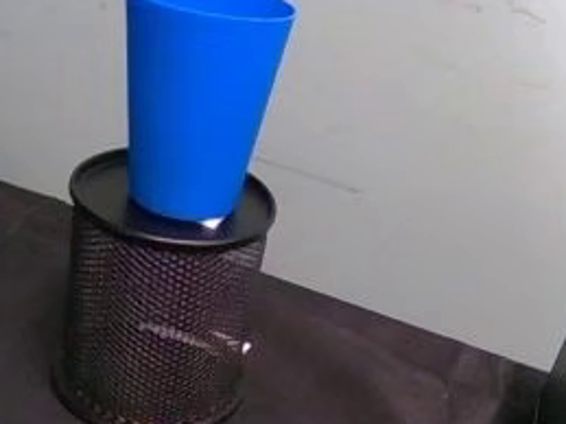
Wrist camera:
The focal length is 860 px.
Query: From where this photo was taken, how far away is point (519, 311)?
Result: 753 mm
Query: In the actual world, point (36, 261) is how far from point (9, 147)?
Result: 452 mm
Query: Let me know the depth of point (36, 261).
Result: 471 mm
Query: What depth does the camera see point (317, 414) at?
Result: 395 mm
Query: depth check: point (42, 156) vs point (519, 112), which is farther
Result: point (42, 156)
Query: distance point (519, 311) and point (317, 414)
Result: 405 mm
